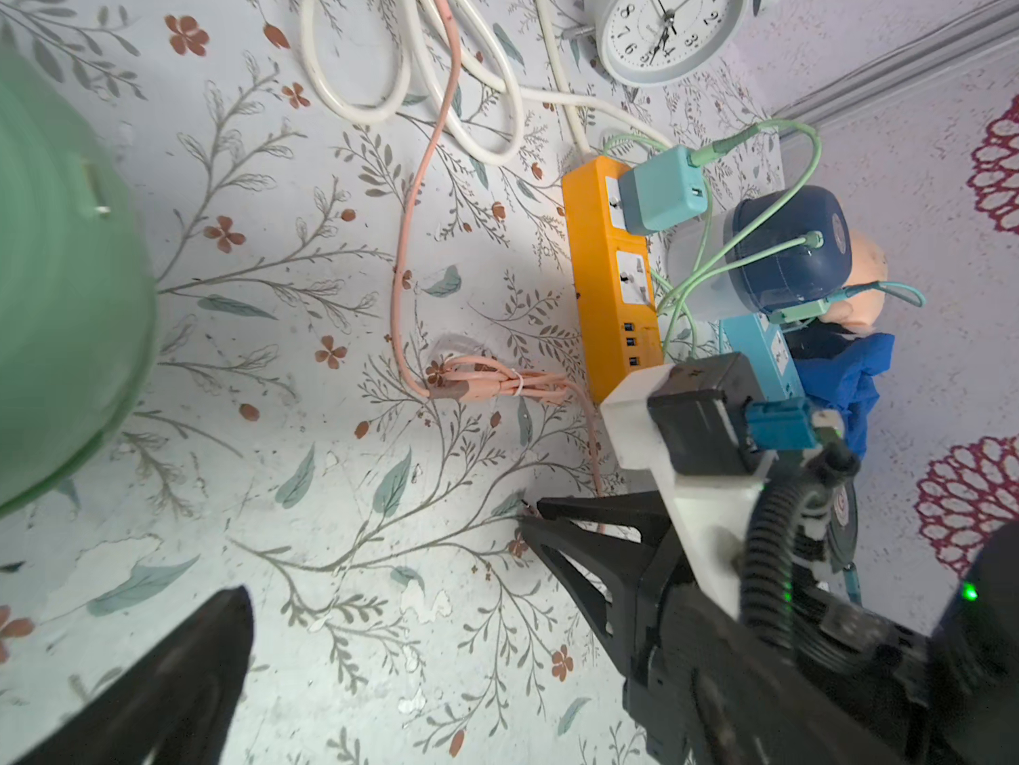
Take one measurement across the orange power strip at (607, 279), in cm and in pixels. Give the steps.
Actual size ≈ 5.4 cm
Endpoints: (574, 284), (649, 274)
Size in pixels = √((649 − 574)² + (284 − 274)²) = 76 px
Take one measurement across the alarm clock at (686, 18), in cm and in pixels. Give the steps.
Actual size ≈ 10.4 cm
Endpoints: (592, 18), (742, 18)
Size in pixels = 742 − 592 = 150 px
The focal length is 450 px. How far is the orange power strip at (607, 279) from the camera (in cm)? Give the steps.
Depth = focal length × actual size / size in pixels = 450 × 5.4 / 76 = 32.0 cm
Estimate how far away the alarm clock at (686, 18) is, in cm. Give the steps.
Depth = focal length × actual size / size in pixels = 450 × 10.4 / 150 = 31.2 cm
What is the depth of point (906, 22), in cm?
55.2
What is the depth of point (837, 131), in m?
0.663
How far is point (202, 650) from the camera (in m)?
0.075
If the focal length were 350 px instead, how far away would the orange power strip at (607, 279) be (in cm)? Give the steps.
Depth = focal length × actual size / size in pixels = 350 × 5.4 / 76 = 24.9 cm
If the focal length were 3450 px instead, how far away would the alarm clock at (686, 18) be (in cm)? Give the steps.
Depth = focal length × actual size / size in pixels = 3450 × 10.4 / 150 = 239.2 cm
